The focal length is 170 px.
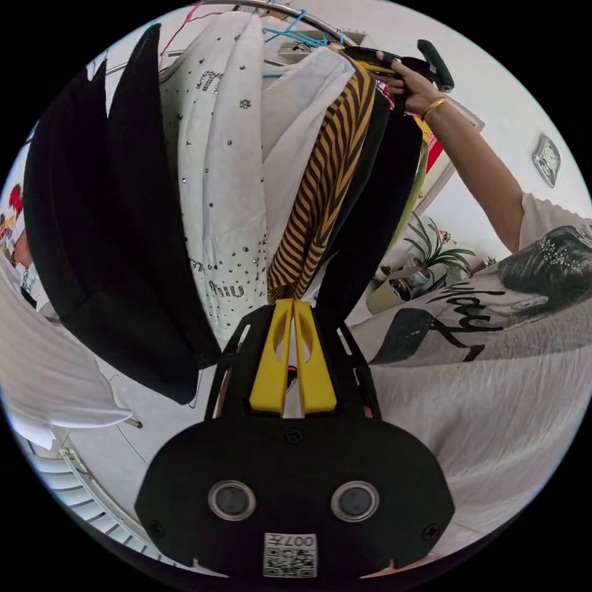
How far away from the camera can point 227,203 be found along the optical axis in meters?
0.070

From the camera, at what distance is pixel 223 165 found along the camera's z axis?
0.184 feet
